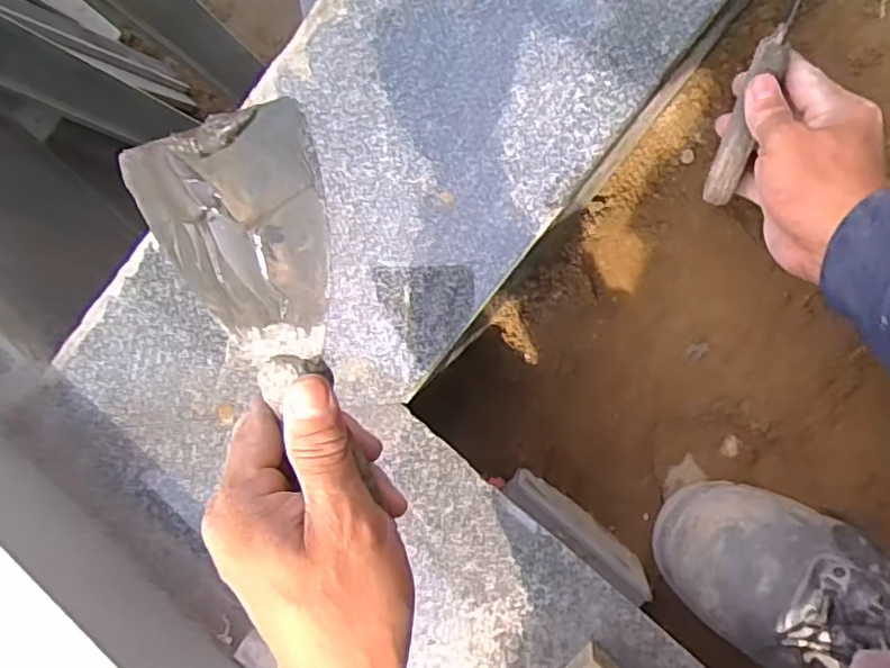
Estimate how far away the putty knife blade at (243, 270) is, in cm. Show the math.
Opposite edges: (165, 137), (280, 416)
True size ≈ 11.4 cm
Size in pixels = √((280 − 165)² + (416 − 137)²) = 302 px
Focal length ≈ 650 px
Distance = focal length × true size / size in pixels = 650 × 11.4 / 302 = 24.5 cm
